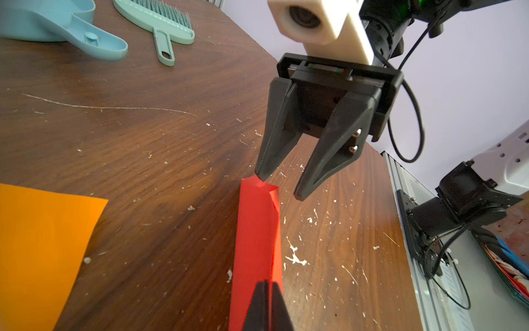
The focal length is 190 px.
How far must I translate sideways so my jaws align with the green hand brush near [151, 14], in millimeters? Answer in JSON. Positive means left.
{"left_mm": 186}
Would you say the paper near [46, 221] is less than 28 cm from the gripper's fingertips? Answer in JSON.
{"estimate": true}
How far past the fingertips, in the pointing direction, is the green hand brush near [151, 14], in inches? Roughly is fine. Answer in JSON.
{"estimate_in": 13}
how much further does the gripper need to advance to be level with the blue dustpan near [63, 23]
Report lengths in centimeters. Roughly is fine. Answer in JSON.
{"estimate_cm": 15}
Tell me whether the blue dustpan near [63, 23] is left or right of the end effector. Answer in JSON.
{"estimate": "left"}
